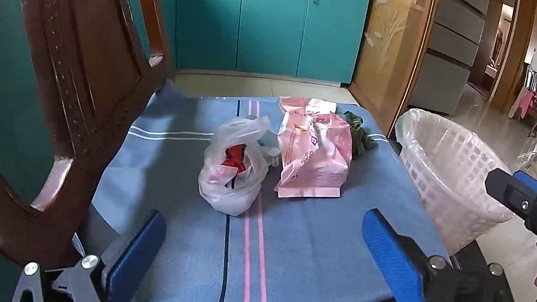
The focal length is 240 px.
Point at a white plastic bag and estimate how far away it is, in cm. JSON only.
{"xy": [225, 199], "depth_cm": 23.5}
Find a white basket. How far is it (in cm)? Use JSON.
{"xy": [448, 163], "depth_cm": 43.2}
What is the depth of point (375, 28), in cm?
132.2
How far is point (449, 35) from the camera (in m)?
1.229
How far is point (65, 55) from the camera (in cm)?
14.7
